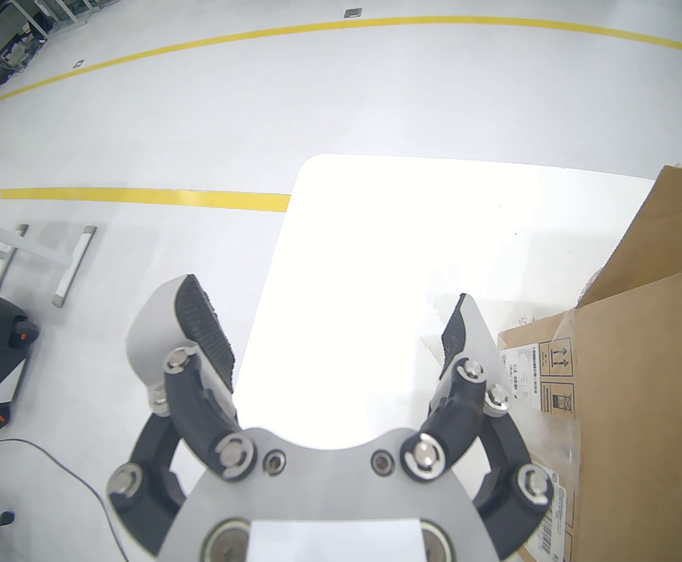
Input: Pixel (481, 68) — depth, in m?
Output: Pixel (481, 68) sits about 1.321 m away.
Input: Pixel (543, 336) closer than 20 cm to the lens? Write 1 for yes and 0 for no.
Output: 0
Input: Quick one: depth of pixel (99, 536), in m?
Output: Approximately 0.884 m.
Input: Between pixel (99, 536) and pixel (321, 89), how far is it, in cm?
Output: 239.7 cm or so.
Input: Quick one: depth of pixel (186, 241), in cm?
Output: It's roughly 125.3 cm from the lens.
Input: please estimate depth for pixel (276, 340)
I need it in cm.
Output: I'd say 40.6 cm.
